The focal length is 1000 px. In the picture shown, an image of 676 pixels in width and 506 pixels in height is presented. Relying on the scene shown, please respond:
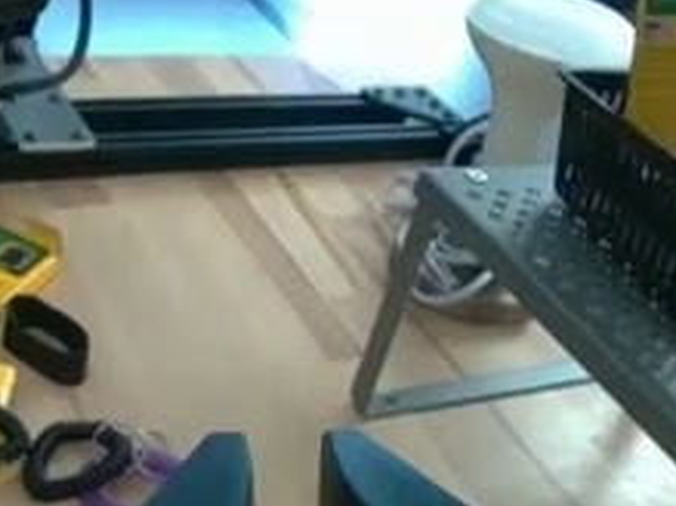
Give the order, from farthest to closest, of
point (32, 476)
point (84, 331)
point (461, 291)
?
point (461, 291) → point (84, 331) → point (32, 476)

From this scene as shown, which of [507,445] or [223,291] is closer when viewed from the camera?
[507,445]

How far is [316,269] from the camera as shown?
611 millimetres

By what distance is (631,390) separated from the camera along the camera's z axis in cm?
35.1

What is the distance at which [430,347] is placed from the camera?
0.569 meters

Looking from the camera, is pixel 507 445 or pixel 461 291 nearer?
pixel 507 445

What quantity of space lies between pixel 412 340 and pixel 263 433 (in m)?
0.125

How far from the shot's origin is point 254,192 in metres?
0.671

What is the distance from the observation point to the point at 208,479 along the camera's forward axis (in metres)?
0.089

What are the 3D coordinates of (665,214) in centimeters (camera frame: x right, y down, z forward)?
(11.6, -1.3, 38.0)

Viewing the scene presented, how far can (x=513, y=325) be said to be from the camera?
60.8 centimetres

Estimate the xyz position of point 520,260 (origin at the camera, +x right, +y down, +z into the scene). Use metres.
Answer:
(0.069, 0.004, 0.400)

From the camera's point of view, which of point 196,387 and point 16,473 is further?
point 196,387

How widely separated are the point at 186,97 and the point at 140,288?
0.220 metres

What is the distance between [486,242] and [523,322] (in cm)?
20.9

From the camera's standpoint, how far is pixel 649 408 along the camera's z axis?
0.344 meters

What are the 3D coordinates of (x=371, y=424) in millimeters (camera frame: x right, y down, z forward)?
(16, 86, 503)

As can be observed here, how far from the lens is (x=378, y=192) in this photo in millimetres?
709

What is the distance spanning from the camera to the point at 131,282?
0.554 m

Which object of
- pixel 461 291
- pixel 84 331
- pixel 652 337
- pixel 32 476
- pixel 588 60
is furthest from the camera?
pixel 461 291

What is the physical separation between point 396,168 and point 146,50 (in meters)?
2.173

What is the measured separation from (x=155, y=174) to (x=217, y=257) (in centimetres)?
9.8

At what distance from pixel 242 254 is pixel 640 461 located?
0.816ft
